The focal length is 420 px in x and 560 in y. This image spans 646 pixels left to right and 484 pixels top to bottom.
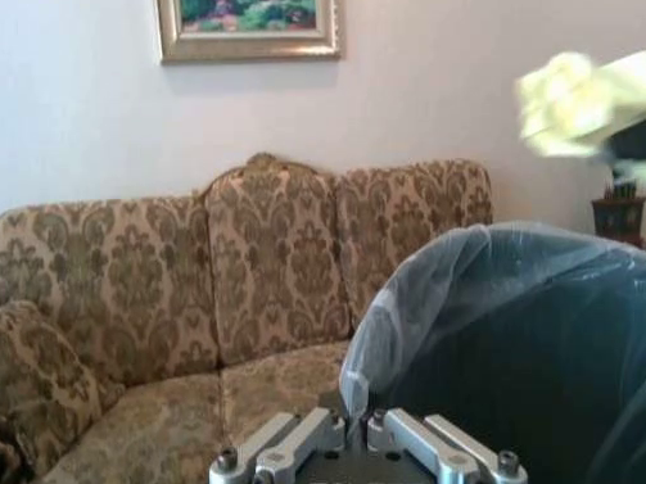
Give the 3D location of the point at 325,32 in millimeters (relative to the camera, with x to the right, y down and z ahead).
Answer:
(10, -735, 1989)

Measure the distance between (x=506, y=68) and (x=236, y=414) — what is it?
196.1 cm

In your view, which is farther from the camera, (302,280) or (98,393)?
(302,280)

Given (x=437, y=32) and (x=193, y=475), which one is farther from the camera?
(x=437, y=32)

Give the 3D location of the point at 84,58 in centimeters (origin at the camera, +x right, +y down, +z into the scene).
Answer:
(-97.6, -56.0, 173.4)

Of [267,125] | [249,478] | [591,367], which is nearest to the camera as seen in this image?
[249,478]

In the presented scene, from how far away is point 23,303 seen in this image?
1333 mm

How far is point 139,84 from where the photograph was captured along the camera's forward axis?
179.6cm

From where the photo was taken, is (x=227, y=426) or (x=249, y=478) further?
(x=227, y=426)

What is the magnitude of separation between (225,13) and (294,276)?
3.047ft

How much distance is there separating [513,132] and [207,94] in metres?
1.547

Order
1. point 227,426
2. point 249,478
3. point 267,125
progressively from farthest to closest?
point 267,125 → point 227,426 → point 249,478

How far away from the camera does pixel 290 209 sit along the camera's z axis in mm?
1709

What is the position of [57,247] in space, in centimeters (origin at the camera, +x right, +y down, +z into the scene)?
(-93.2, 1.5, 147.0)

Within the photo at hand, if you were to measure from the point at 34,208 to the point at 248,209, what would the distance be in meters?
0.746

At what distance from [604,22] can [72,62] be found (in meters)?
2.780

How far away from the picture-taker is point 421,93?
7.055ft

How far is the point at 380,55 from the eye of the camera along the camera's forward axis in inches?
82.03

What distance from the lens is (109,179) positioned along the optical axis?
1.782 metres

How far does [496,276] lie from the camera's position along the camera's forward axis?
0.868 ft

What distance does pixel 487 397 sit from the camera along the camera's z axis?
0.873 feet

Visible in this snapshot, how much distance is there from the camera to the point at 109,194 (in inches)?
70.32

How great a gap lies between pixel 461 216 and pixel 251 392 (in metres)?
0.987
